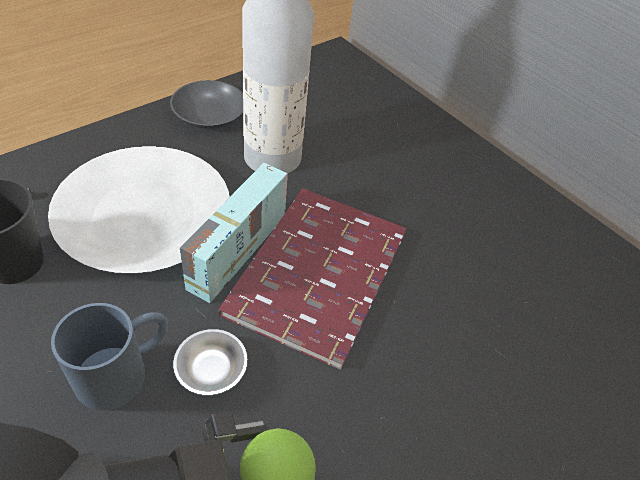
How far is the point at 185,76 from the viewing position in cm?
224.4

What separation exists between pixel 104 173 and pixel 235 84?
0.989ft

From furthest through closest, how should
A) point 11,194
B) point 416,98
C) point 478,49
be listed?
point 416,98 > point 478,49 > point 11,194

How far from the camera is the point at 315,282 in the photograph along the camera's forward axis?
69.9cm

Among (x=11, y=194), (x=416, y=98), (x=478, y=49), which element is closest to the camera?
(x=11, y=194)

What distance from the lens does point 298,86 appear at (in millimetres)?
734

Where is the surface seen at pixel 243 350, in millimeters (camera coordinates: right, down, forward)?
(-84, 122, 622)

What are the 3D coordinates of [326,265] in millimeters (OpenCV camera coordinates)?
(8, 33, 718)

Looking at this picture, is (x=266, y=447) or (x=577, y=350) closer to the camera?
(x=266, y=447)

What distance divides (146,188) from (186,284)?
0.187 m

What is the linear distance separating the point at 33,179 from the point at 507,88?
0.728 m

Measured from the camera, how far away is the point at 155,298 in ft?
2.226

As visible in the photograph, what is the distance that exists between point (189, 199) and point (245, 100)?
15.7cm

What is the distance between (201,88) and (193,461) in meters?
0.677

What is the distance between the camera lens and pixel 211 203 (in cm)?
77.0

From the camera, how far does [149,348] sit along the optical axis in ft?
1.998

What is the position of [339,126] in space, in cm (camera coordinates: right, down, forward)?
(3.2, -18.7, 92.7)

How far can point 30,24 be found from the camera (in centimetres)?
238.1

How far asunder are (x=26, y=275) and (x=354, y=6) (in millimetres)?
774

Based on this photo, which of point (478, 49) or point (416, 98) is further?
point (416, 98)

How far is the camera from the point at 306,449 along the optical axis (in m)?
0.449

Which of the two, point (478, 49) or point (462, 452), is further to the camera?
point (478, 49)

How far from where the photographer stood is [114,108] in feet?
6.803
